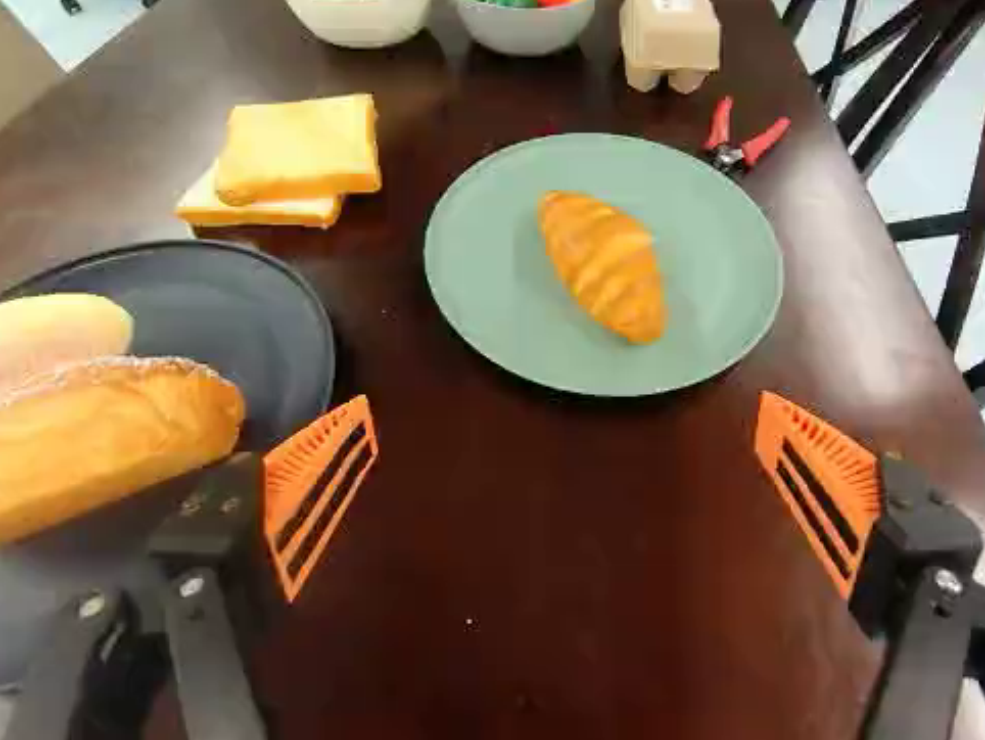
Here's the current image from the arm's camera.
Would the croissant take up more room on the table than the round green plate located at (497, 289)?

no

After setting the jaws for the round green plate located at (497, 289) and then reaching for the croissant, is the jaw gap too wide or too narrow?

too wide

